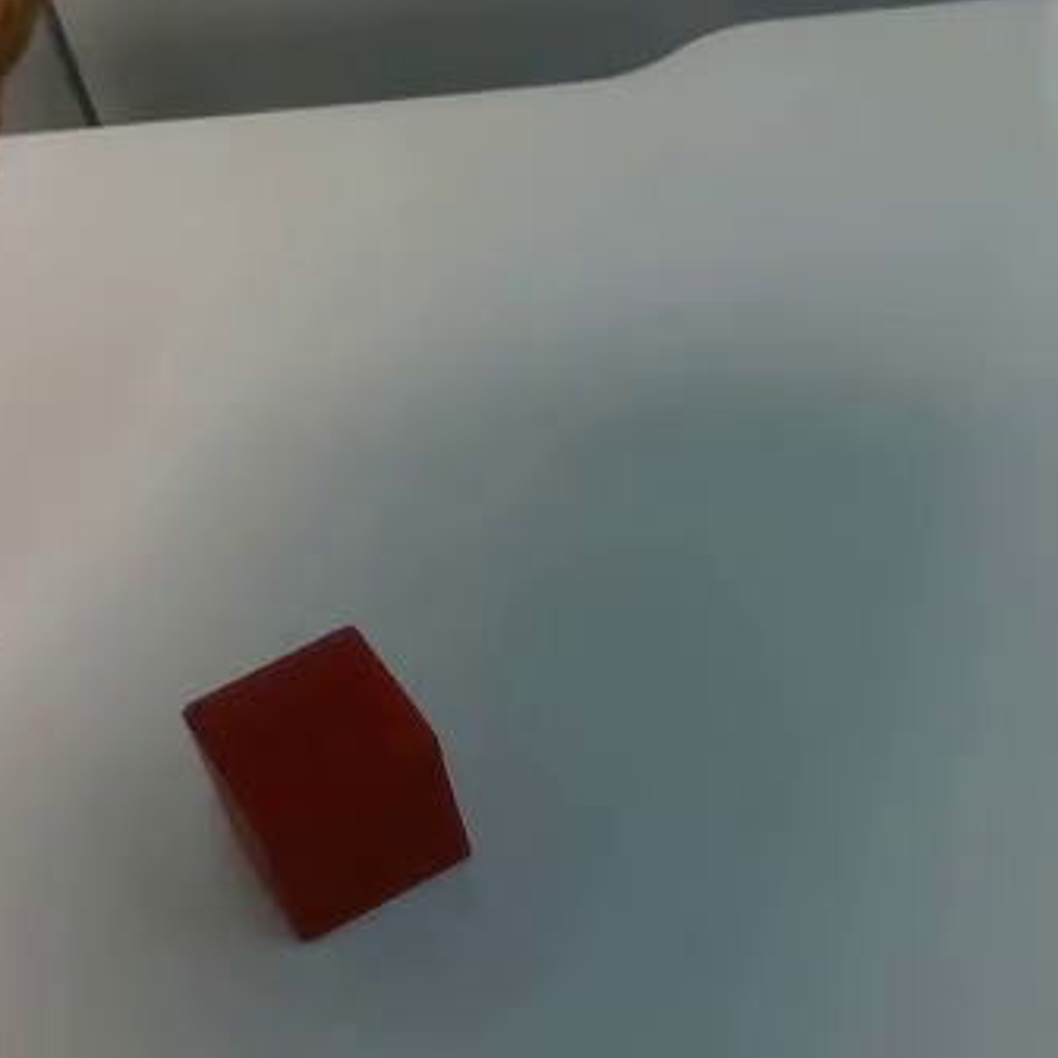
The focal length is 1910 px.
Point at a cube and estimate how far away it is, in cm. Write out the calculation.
Position in the image: (319, 750)
Opposite edges: (274, 661), (391, 895)
Size in pixels = √((391 - 274)² + (895 - 661)²) = 262 px
True size ≈ 6.7 cm
Depth = focal length · true size / size in pixels = 1910 · 6.7 / 262 = 48.8 cm
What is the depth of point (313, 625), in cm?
57.0
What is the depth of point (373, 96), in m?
0.819
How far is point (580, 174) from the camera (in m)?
0.702
